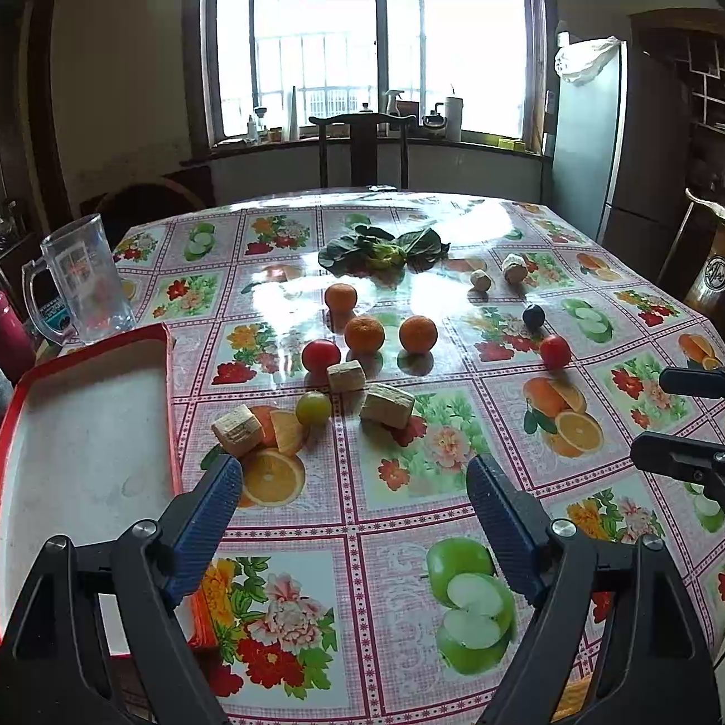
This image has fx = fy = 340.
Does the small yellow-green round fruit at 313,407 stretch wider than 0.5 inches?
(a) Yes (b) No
(a)
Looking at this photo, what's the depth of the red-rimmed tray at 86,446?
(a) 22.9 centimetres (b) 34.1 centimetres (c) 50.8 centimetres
(a)
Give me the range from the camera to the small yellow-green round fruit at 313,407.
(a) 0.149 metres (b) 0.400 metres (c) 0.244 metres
(c)
